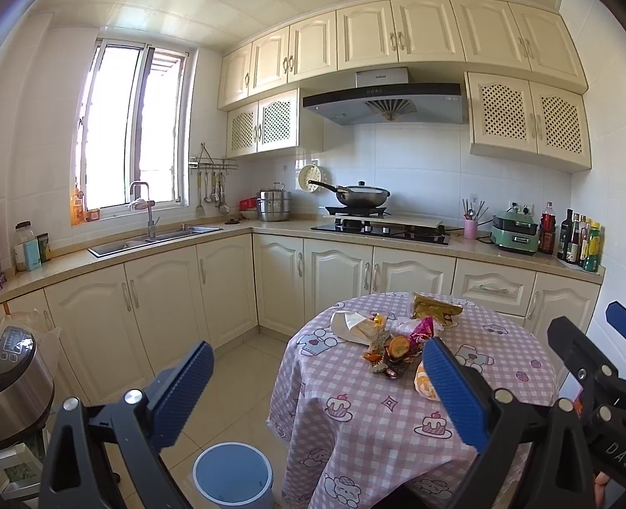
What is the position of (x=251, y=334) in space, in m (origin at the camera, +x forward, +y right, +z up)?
(1.746, -0.439, -0.567)

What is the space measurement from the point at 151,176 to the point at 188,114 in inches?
22.01

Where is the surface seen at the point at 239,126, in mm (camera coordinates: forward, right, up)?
(1904, -609, 1068)

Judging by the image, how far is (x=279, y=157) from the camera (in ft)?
6.988

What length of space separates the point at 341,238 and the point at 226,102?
5.043ft

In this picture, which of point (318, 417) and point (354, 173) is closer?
point (318, 417)

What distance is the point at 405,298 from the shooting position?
0.718m

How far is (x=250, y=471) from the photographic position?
2.094 ft

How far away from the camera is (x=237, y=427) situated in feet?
3.179

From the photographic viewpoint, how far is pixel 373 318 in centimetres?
60.8

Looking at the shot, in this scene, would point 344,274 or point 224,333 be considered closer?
point 344,274

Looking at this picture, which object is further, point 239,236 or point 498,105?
point 239,236

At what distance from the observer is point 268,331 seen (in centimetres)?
177.2

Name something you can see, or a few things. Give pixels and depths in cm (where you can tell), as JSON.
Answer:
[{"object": "blue bin", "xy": [233, 479], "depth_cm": 62.0}, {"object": "sink", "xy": [159, 238]}, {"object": "wok", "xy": [363, 195], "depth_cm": 145.2}, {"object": "rice cooker", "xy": [12, 383]}]

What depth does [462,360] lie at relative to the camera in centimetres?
41.0

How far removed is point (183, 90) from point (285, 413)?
2287 mm

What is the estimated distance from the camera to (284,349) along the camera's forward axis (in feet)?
5.361

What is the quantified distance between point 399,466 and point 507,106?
1.560 meters
